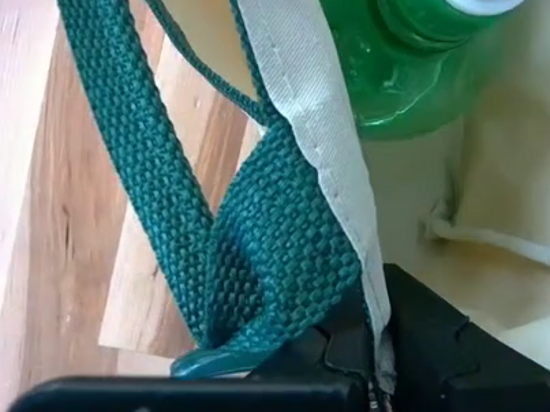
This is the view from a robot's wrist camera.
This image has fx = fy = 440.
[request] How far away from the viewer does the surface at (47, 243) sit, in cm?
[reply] 21.6 cm
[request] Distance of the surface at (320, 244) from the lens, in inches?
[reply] 3.6 in
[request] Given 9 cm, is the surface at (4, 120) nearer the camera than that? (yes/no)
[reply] No
